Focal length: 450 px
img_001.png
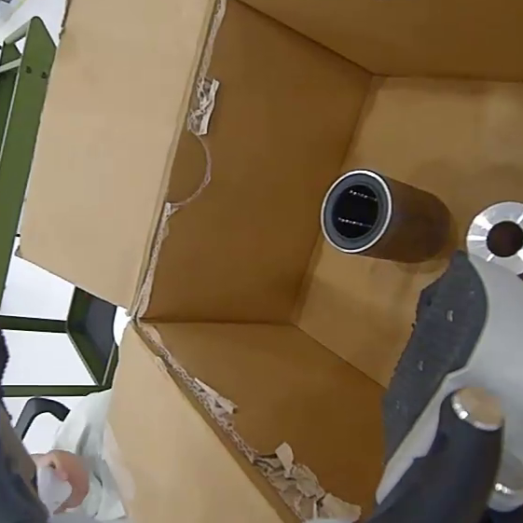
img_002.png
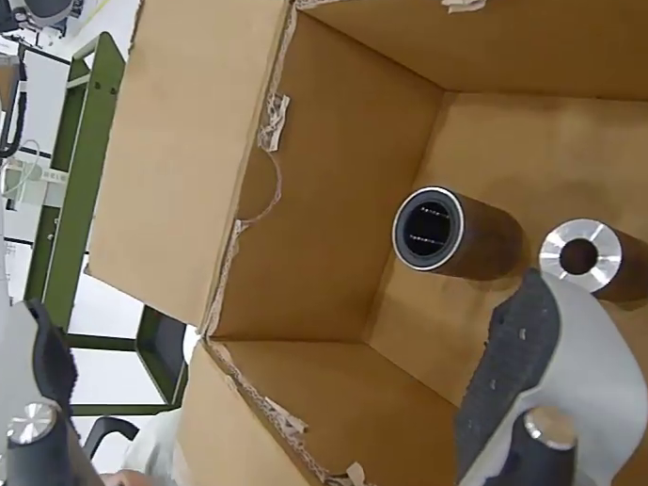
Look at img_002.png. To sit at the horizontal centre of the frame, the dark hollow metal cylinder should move left.
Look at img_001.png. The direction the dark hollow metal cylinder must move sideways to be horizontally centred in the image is left.
